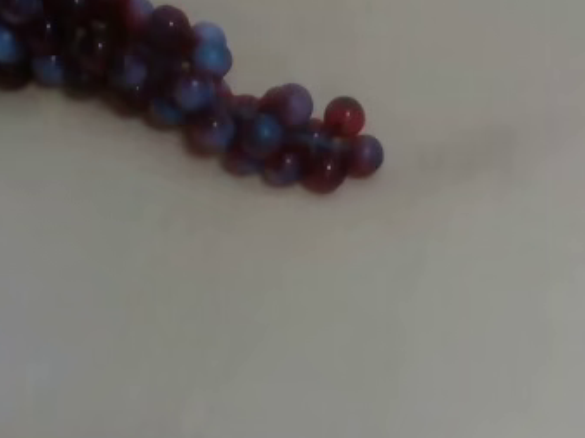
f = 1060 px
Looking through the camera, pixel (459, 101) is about 49.5 cm away.
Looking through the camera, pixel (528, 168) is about 46.6 cm away.
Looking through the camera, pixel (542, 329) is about 41.6 cm away.
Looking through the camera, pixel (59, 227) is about 48.1 cm away.
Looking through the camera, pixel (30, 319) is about 45.2 cm away.
